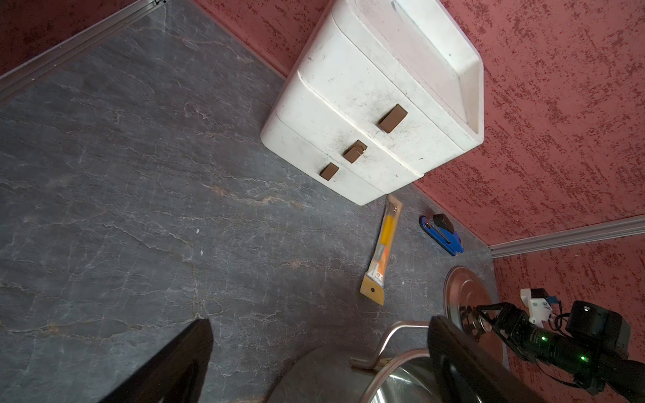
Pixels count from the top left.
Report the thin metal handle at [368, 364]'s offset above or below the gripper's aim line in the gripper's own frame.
down: 159 millimetres

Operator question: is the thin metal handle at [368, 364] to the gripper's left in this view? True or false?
false

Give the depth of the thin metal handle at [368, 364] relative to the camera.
about 233 millimetres

